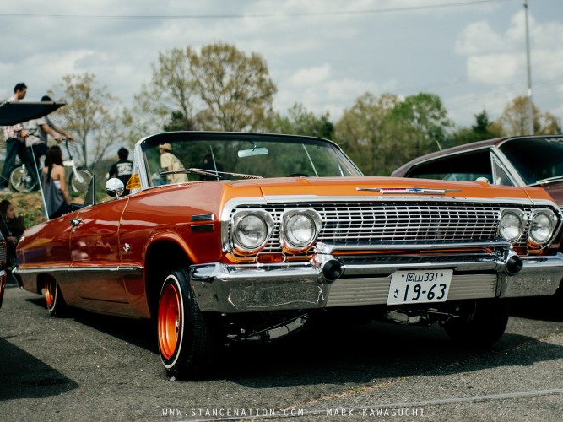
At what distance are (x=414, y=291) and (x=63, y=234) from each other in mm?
3241

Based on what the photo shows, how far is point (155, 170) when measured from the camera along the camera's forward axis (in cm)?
489

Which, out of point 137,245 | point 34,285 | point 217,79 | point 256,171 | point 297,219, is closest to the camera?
point 297,219

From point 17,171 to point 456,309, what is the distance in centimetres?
1119

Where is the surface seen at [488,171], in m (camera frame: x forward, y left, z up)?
(6.55, -1.95, 0.37)

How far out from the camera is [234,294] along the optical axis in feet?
11.1

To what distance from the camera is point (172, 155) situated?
506 cm

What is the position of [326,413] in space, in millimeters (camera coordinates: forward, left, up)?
(3173, -204, -923)

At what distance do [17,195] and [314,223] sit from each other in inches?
544

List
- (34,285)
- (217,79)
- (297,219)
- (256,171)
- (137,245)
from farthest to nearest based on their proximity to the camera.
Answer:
(217,79) → (34,285) → (256,171) → (137,245) → (297,219)

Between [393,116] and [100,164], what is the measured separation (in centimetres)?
4342

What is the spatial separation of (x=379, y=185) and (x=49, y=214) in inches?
173

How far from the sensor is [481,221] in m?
4.04

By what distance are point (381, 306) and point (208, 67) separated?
41.6m

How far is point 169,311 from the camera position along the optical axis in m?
4.14

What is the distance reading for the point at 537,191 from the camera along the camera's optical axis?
14.3ft

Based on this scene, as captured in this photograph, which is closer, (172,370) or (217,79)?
(172,370)

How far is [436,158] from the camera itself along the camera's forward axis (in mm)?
7102

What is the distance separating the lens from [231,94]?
1699 inches

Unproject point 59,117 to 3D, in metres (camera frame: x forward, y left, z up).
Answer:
(33.70, 10.70, 4.50)

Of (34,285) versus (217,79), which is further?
(217,79)

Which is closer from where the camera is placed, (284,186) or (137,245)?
(284,186)

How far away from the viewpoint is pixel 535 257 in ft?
13.7
